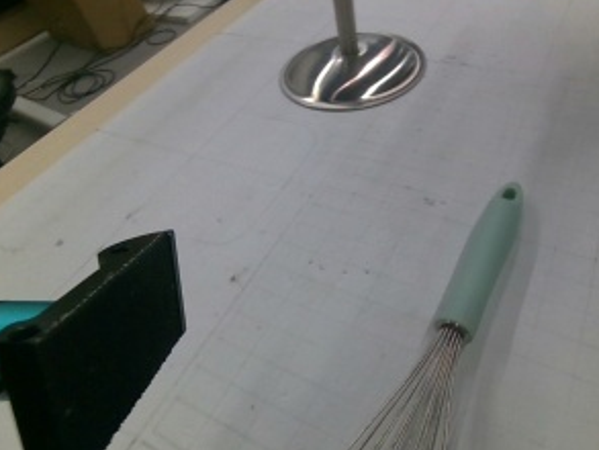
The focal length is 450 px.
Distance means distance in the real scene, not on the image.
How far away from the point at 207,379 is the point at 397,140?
23.2 centimetres

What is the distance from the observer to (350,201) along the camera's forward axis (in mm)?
329

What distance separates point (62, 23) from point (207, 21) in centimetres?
184.5

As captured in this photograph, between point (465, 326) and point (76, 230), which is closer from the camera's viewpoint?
point (465, 326)

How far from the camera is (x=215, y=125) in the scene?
42.9 cm

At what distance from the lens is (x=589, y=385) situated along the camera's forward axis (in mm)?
209

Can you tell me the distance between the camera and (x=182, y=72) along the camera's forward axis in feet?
1.681

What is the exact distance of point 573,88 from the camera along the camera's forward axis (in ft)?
1.196

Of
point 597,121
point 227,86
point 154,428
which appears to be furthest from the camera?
point 227,86

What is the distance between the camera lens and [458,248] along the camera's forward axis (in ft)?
0.922

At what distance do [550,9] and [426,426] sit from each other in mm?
470

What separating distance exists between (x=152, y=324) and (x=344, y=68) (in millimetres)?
399

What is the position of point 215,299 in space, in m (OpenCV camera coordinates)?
(-0.053, 0.049, 0.296)

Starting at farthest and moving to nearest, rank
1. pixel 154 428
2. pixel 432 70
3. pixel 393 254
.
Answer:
pixel 432 70 → pixel 393 254 → pixel 154 428

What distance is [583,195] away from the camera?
28.7 centimetres

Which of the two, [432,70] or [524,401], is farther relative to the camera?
[432,70]

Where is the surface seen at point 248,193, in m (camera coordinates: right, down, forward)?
(-0.039, -0.025, 0.358)

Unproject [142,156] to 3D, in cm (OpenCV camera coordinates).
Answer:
(-14.1, -6.2, 42.0)

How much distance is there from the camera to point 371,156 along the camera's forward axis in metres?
0.358

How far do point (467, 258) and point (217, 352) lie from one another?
0.158 m

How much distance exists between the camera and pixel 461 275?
0.804 feet

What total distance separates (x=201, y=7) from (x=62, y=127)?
1951mm

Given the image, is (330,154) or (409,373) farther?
(330,154)
